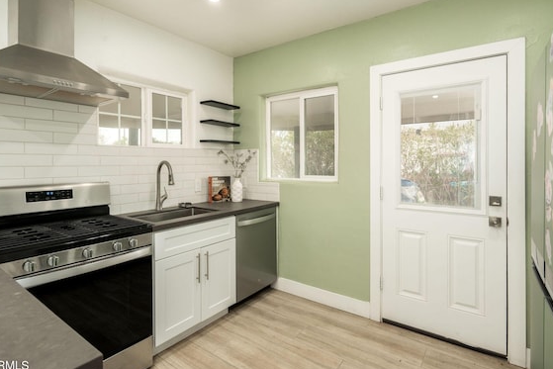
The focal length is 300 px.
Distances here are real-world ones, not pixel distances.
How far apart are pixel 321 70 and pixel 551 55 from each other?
6.45 ft

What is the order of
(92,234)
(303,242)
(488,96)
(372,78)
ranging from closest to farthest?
(92,234) → (488,96) → (372,78) → (303,242)

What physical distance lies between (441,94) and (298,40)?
4.82 ft

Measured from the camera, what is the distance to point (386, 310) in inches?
101

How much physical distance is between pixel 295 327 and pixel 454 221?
4.91 feet

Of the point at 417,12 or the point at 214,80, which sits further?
the point at 214,80

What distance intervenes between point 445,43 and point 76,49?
8.96ft

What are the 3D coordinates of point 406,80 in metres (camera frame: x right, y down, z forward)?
(1.04, -0.84, 2.37)

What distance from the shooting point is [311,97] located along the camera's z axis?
3020 millimetres

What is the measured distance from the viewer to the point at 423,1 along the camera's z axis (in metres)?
2.25

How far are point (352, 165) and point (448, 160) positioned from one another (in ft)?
2.44

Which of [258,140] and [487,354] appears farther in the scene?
[258,140]

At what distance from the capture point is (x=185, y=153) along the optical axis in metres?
2.93

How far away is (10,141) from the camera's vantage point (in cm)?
184

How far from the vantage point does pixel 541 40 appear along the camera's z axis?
6.18 ft

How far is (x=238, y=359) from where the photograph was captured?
2.08 meters

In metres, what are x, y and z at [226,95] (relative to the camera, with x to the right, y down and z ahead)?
(-0.58, -1.03, 3.38)

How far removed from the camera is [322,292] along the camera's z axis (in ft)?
9.53

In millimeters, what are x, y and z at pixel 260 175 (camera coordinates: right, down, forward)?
(-178, -104, 3315)

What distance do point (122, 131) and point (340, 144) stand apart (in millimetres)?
1928

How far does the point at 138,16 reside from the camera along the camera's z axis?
2432 millimetres

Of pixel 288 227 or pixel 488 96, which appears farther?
pixel 288 227

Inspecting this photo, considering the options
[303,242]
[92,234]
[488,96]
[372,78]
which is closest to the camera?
[92,234]
